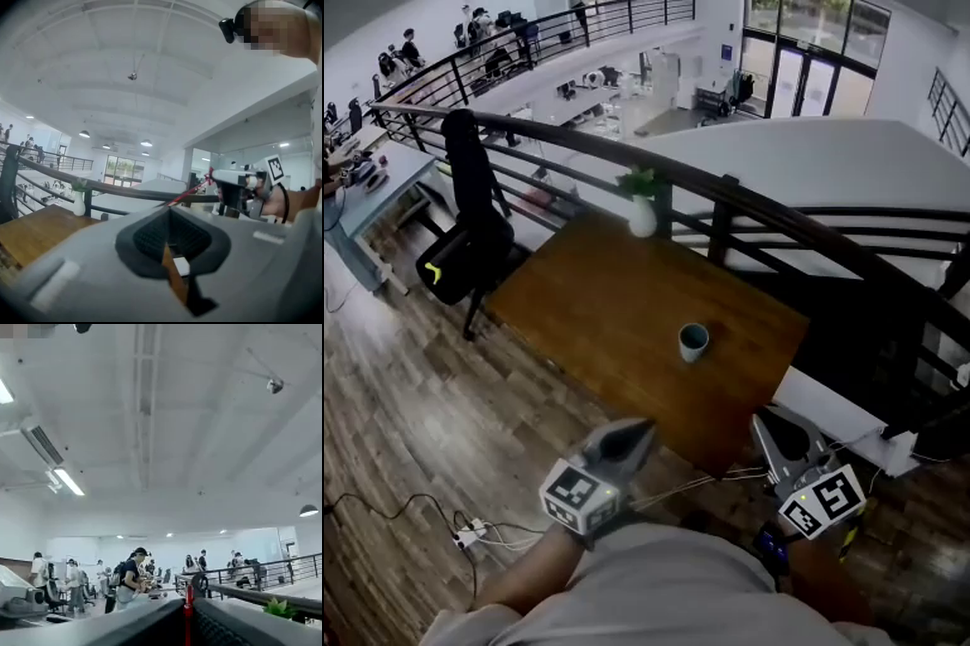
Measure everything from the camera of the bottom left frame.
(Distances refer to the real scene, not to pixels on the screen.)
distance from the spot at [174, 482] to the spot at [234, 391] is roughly 3.32 m
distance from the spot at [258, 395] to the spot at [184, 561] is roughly 4.84 m
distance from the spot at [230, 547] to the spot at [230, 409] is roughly 4.23 m
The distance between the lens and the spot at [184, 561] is 5.28 m.
